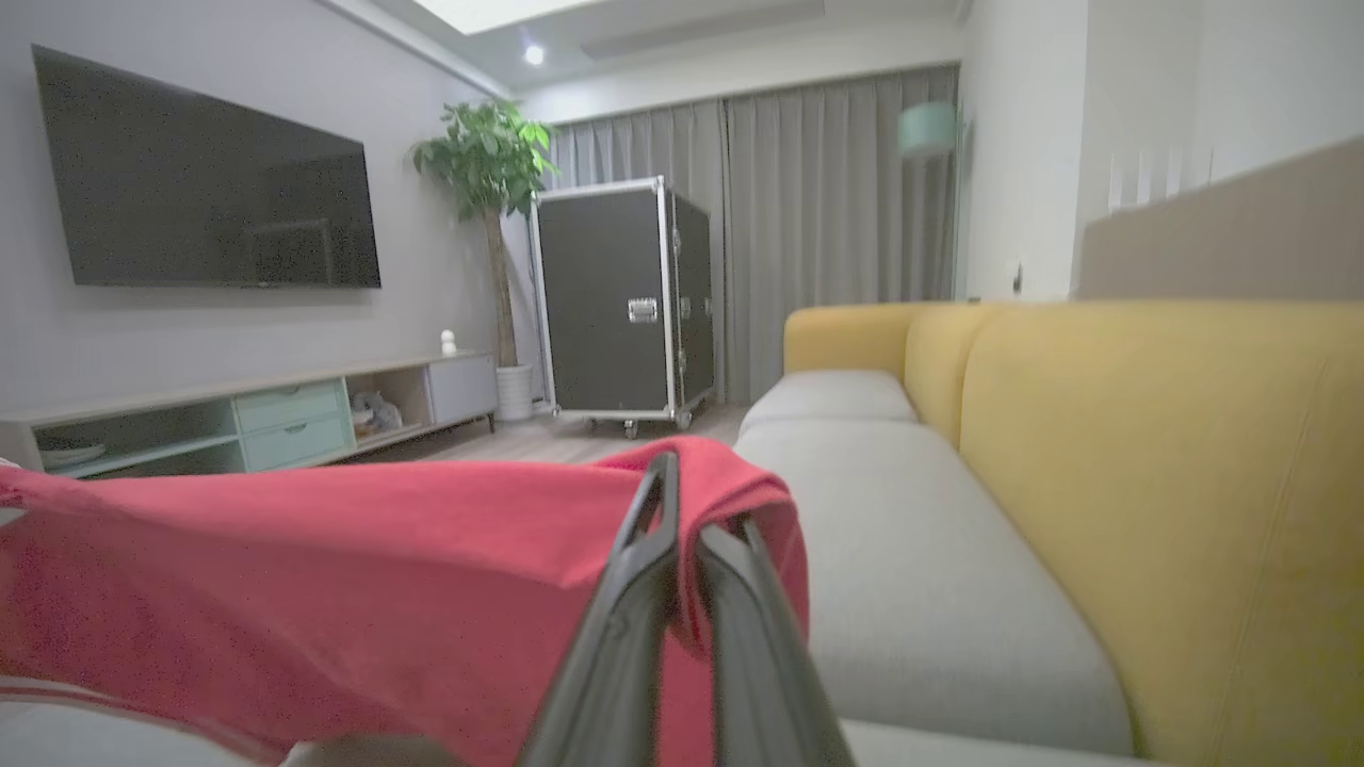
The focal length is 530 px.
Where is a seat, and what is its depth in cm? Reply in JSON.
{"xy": [918, 575], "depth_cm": 64.0}
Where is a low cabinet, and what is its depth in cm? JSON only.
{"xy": [265, 422], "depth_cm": 186.6}
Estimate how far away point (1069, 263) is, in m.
1.47
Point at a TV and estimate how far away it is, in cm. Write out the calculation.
Location: (208, 181)
Edges: (204, 287), (207, 95)
Size in the image = sqrt((207 - 204)^2 + (287 - 95)^2) = 192 px
Physical size: about 71.7 cm
Depth = focal length * physical size / size in the image = 530 * 71.7 / 192 = 197.9 cm
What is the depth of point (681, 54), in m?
3.36
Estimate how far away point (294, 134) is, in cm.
218.4
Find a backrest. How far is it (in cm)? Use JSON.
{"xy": [1162, 479], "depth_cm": 49.9}
